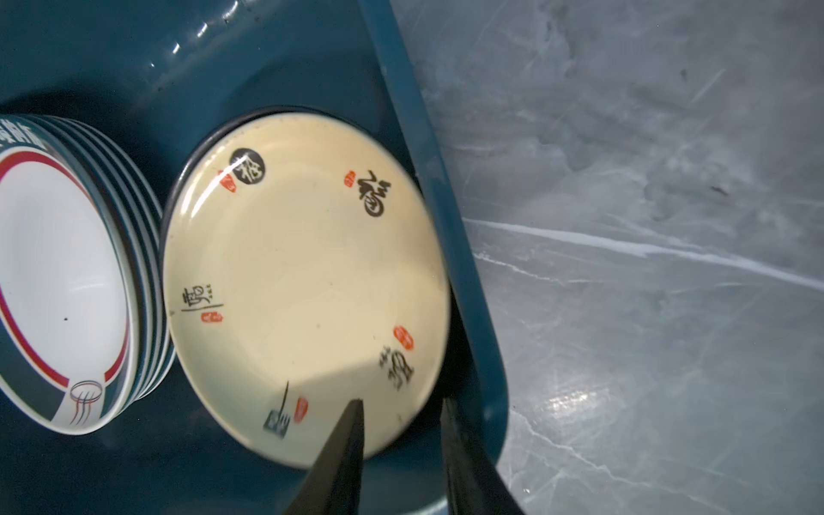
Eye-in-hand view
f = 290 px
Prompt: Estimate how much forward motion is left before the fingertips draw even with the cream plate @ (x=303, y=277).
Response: It's 6.2 cm.

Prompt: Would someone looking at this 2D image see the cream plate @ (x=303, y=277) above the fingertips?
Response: Yes.

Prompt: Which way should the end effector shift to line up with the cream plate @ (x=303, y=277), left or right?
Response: Left!

